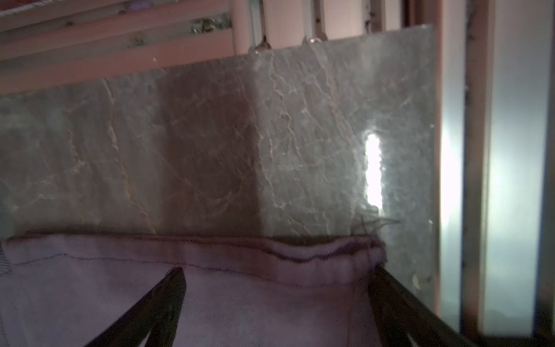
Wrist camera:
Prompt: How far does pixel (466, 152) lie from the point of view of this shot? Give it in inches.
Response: 3.2 in from the camera.

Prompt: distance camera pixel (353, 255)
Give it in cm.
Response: It's about 9.2 cm away.

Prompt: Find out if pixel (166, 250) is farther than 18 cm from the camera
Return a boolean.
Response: False

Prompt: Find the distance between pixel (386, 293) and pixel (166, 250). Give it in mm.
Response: Somewhere around 110 mm.

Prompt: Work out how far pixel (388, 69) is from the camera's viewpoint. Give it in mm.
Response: Maybe 84 mm.

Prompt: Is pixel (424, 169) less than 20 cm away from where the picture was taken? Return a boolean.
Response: True

